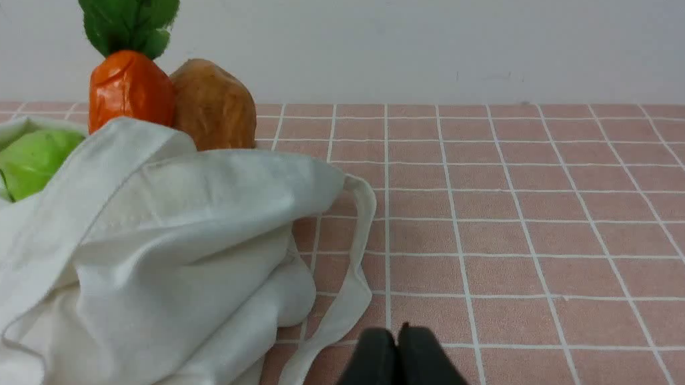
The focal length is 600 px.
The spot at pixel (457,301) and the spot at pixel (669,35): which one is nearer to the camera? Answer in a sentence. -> Of the spot at pixel (457,301) and the spot at pixel (669,35), the shallower in depth is the spot at pixel (457,301).
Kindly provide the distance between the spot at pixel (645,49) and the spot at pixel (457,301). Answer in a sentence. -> Measured point to point, the spot at pixel (645,49) and the spot at pixel (457,301) are 13.1 inches apart.
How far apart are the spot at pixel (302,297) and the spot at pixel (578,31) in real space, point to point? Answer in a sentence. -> The 3D distance between the spot at pixel (302,297) and the spot at pixel (578,31) comes to 14.4 inches.
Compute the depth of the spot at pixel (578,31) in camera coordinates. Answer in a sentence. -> The z-distance from the camera to the spot at pixel (578,31) is 20.8 inches.
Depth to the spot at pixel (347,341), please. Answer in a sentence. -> Judging by eye, the spot at pixel (347,341) is 13.2 inches from the camera.
